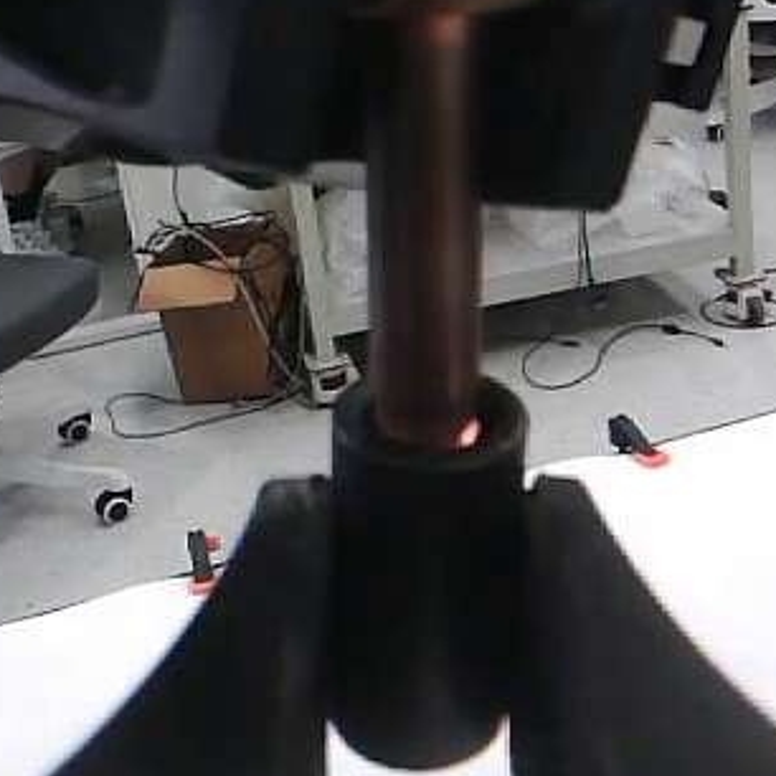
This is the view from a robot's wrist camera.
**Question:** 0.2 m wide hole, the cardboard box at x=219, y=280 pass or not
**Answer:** No.

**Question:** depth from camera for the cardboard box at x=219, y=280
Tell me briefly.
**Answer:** About 2.43 m.

